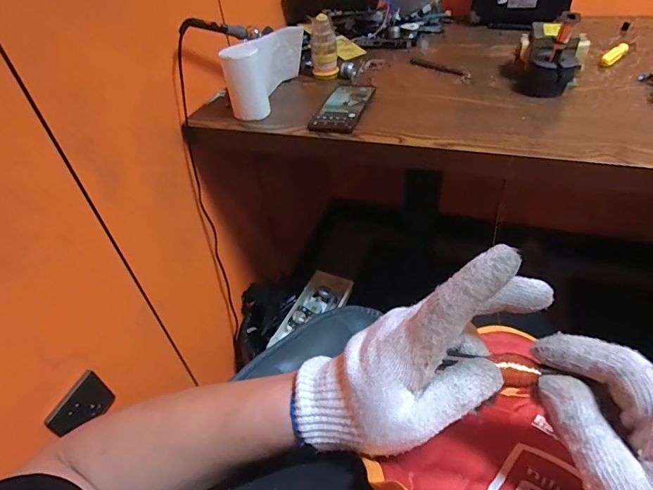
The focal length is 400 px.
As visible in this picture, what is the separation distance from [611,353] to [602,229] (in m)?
0.99

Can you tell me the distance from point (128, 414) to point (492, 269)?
0.999 ft

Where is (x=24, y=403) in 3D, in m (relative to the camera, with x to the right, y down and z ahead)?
(-0.407, 0.213, 0.544)

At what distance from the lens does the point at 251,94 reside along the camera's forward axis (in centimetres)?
63.6

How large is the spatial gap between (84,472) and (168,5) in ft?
2.02

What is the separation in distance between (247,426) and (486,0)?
95.8 cm

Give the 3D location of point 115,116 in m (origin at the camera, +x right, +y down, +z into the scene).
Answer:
(-0.324, -0.197, 0.618)

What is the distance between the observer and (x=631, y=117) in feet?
1.90

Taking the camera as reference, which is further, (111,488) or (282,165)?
(282,165)

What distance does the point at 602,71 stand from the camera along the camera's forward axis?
0.68m

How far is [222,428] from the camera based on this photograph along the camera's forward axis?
30.1cm

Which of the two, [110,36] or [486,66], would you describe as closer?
[110,36]

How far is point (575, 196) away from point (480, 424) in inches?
36.49

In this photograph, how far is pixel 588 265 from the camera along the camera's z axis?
3.602ft

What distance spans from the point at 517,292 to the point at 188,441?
0.846 ft

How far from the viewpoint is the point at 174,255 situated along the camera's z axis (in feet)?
2.37

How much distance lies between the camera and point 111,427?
327mm

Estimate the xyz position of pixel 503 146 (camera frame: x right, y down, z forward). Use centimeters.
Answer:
(24.4, -13.5, 55.7)

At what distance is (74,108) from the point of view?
1.787 feet

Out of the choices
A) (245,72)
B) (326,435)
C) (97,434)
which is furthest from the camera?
(245,72)

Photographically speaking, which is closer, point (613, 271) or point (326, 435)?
point (326, 435)

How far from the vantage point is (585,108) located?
0.61 meters

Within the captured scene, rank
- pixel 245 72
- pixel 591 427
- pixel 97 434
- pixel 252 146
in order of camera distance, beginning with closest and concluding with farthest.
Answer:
pixel 591 427, pixel 97 434, pixel 245 72, pixel 252 146
